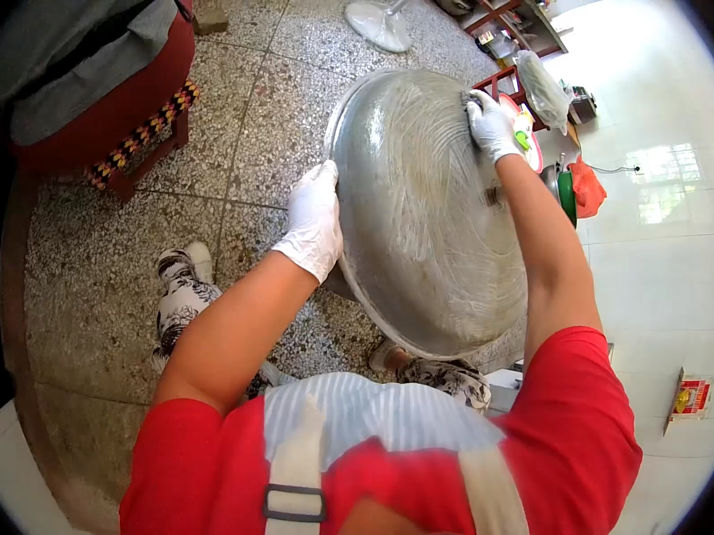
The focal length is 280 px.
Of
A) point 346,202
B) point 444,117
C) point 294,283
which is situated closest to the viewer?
point 294,283

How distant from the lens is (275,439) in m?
0.17

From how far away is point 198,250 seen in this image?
0.62 meters

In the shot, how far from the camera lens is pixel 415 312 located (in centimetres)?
33.8

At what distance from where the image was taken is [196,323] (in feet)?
0.74

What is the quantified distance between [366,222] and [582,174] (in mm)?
1068

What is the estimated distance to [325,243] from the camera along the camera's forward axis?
0.886 feet

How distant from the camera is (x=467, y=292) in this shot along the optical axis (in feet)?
1.17

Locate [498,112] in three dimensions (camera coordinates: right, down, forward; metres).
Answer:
(0.221, -0.238, 0.334)

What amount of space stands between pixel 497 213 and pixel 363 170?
249mm

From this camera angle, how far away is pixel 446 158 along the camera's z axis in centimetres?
34.5

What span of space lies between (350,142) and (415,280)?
0.18 m

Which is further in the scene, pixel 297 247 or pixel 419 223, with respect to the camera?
pixel 419 223

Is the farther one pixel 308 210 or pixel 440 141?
pixel 440 141

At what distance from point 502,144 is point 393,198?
191mm

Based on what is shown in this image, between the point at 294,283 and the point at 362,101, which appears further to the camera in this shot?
the point at 362,101

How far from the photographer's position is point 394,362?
819mm

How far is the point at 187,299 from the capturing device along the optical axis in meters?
0.27

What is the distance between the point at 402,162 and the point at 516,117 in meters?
0.97

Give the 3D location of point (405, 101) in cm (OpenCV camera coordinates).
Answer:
(6.7, -22.2, 31.7)

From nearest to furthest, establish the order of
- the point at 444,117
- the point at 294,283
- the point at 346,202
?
the point at 294,283 < the point at 346,202 < the point at 444,117

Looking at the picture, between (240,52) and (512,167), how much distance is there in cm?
97.2

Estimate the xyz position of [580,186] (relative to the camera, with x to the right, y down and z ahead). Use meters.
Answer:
(0.895, -0.317, 0.787)
